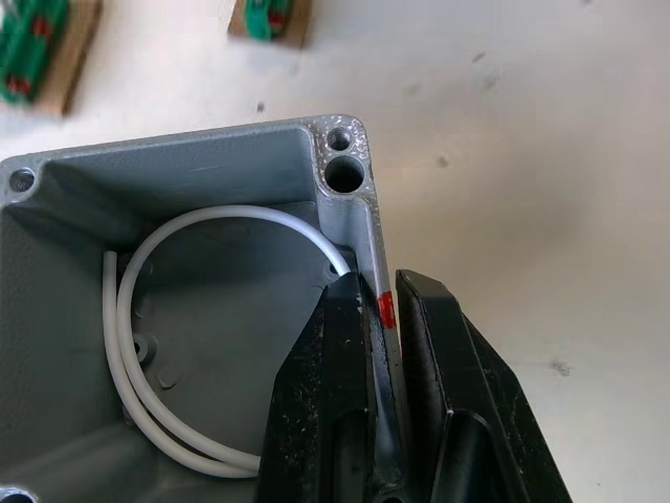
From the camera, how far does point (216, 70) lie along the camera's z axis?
0.151m

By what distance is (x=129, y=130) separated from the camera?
5.68 inches

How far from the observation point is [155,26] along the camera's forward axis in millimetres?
156

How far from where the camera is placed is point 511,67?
0.492 ft

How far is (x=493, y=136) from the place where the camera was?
5.62 inches

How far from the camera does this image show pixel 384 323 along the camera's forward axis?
0.260ft

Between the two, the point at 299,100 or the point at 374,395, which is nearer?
the point at 374,395

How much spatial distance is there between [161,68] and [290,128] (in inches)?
3.74

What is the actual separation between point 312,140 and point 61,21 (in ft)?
0.430

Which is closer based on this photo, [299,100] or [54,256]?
[54,256]

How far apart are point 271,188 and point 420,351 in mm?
59

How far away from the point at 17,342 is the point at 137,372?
0.095 ft

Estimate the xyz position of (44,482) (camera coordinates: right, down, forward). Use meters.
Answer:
(-0.055, 0.044, 0.077)

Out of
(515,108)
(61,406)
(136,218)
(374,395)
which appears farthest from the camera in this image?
(515,108)

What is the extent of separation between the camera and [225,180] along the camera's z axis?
10.1 centimetres

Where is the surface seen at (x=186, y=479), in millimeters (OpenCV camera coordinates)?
(-38, 58, 104)

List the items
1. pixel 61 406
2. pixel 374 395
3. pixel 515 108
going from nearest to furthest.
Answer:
pixel 374 395, pixel 61 406, pixel 515 108

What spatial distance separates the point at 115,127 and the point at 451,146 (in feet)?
0.389

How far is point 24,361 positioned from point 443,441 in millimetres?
84

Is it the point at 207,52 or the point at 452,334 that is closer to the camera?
the point at 452,334

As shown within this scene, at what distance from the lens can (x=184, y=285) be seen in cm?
11.5

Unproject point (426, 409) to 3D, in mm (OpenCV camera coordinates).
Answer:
(15, 26, 67)

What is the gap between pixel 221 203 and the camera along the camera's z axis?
114 mm
